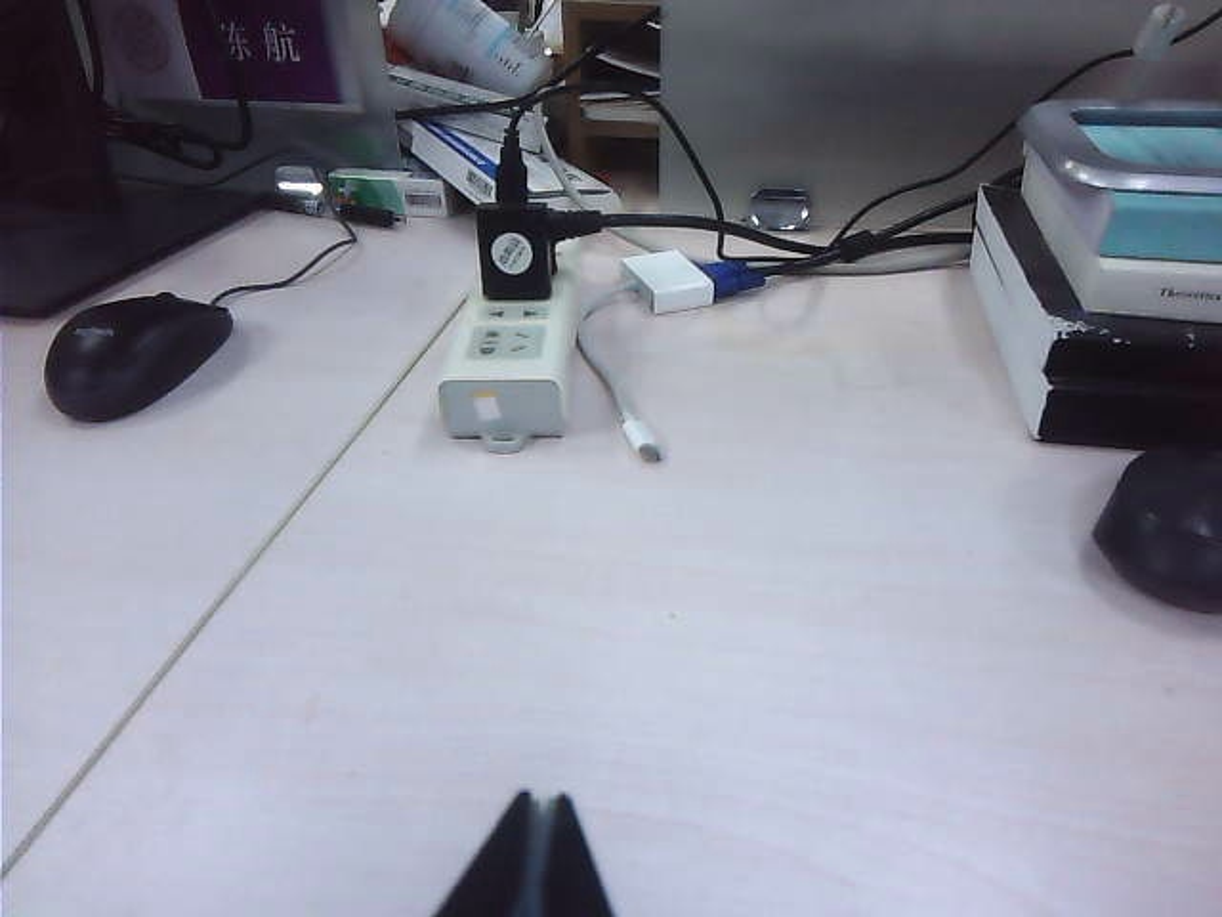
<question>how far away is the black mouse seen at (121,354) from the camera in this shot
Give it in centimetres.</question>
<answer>25.1 cm</answer>
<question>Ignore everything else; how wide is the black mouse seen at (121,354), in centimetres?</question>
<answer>3.1 cm</answer>
